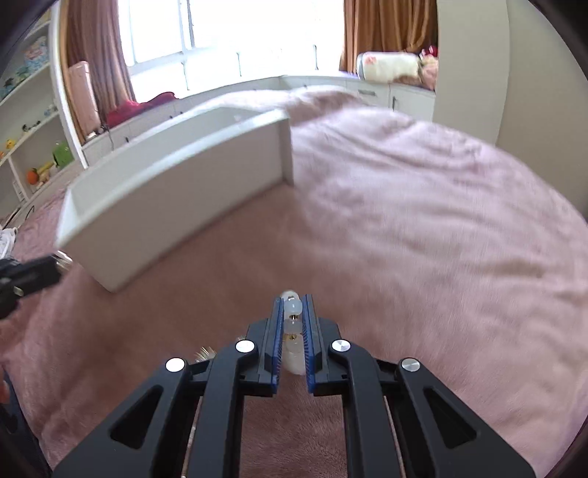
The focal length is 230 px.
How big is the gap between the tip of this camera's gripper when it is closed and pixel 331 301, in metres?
0.07

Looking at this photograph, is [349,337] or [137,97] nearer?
[349,337]

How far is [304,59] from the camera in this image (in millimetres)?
2003

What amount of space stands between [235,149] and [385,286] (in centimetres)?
20.9

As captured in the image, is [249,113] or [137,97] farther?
[137,97]

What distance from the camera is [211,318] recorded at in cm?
18.5

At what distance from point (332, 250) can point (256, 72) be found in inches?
112.51

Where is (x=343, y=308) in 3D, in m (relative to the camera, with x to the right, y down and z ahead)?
(0.043, 0.055, 0.185)

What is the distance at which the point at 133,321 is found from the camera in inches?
6.98

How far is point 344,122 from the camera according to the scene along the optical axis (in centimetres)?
46.8

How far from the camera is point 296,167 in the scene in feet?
1.10

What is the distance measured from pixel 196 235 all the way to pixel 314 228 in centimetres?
14.0

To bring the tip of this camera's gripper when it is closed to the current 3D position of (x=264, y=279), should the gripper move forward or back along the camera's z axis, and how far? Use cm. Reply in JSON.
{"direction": "forward", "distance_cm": 7.9}

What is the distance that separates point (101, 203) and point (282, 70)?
119.05 inches

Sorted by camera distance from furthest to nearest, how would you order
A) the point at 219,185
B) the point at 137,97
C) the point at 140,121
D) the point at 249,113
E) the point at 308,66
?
1. the point at 308,66
2. the point at 137,97
3. the point at 140,121
4. the point at 249,113
5. the point at 219,185

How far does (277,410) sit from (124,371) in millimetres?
148

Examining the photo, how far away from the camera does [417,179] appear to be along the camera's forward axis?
0.32 m

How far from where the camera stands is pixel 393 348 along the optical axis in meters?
0.16

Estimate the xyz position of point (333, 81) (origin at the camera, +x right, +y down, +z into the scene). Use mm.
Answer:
(315, -1299, 1445)

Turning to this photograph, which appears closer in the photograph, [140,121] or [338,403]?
[338,403]

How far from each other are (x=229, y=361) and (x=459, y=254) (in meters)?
0.26

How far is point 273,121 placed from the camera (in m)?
0.23

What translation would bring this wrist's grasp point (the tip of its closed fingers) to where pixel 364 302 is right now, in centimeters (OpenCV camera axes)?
(6.1, 1.4, 5.7)

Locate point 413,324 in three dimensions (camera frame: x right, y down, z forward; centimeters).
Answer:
(10.3, 6.9, 16.7)

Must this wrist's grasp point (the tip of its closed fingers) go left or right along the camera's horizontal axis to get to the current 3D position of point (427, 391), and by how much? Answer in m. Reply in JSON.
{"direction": "right", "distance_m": 0.041}

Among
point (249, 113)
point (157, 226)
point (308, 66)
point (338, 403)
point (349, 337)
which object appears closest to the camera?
point (338, 403)

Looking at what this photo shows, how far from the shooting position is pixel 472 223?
0.779ft
